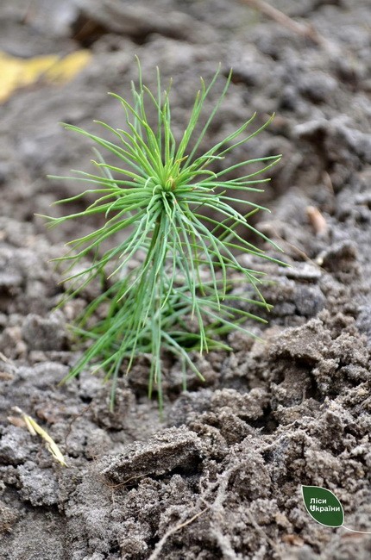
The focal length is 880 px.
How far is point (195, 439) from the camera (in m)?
0.269
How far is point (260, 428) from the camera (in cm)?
27.3
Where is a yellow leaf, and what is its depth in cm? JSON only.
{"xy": [43, 435], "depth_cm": 28.5}
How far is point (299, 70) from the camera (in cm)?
38.6
